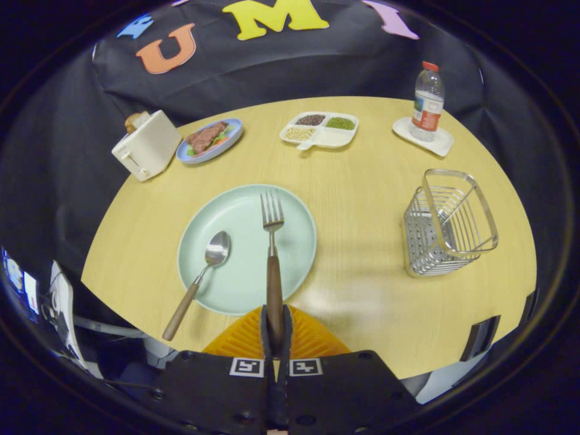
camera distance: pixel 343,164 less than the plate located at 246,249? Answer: no
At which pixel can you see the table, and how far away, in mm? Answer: 362,181, 300 millimeters
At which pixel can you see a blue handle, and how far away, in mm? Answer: I don't see a blue handle.
